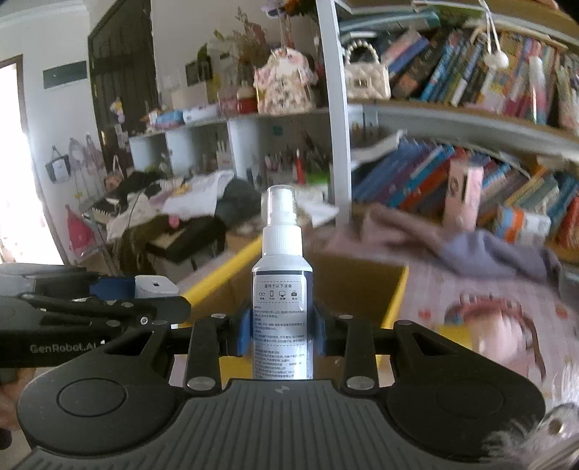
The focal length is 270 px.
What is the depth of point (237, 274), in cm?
39.8
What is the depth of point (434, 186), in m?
0.580
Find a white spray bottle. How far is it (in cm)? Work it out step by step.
Position in the image: (282, 274)
Edges: (253, 282), (312, 282)
Apparent size = 312 - 253 = 59 px
Physical size ≈ 2.7 cm
Depth = focal length × physical size / apparent size = 270 × 2.7 / 59 = 12.4 cm
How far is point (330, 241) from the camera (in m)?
0.576
